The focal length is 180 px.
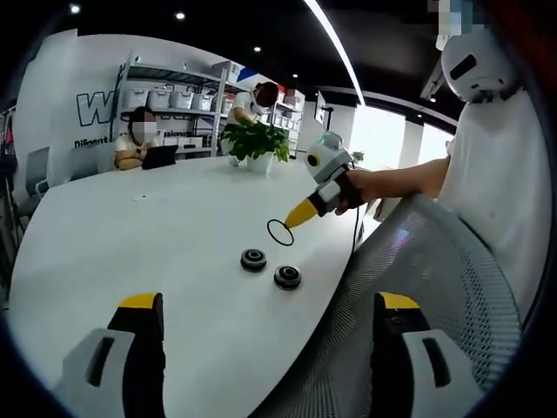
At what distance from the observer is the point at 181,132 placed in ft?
8.403

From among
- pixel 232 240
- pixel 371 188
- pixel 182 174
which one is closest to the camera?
pixel 371 188

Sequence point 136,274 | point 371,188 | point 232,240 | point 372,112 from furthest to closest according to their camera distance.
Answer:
point 372,112, point 232,240, point 371,188, point 136,274

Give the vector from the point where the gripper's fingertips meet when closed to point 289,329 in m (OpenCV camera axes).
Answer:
(0.014, 0.090, 0.082)

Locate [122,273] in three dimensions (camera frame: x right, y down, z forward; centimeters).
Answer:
(-24.9, 10.1, 21.0)

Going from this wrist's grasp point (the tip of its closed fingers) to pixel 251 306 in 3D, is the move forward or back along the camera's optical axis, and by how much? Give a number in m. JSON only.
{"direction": "forward", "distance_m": 0.110}

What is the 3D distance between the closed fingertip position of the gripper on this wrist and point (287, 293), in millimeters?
156

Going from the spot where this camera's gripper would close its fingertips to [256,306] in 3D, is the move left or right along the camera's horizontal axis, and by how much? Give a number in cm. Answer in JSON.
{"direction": "left", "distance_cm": 2.9}

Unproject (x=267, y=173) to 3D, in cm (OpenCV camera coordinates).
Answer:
(-4.3, -21.3, 101.5)

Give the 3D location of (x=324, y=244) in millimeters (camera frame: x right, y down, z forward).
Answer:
(111, 74, 405)

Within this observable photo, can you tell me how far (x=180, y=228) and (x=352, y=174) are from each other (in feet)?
1.223

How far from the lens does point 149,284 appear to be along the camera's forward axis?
0.702ft

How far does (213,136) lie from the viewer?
2511 mm

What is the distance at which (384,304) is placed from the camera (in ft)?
0.276

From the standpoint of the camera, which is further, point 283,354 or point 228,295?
point 228,295

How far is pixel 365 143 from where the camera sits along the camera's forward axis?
499.6cm

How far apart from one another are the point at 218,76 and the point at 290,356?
130.29 inches

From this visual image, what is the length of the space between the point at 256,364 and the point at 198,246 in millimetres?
239

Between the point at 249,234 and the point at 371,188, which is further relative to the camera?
the point at 249,234

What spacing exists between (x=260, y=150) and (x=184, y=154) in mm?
2269

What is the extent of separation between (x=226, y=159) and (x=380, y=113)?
18.350 feet

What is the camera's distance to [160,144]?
1.982 m

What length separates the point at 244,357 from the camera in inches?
6.05

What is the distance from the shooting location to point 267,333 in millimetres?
190

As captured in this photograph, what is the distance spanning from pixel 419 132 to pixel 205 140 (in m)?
5.947

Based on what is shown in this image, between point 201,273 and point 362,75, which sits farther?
point 362,75

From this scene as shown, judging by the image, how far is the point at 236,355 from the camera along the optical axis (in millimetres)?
154
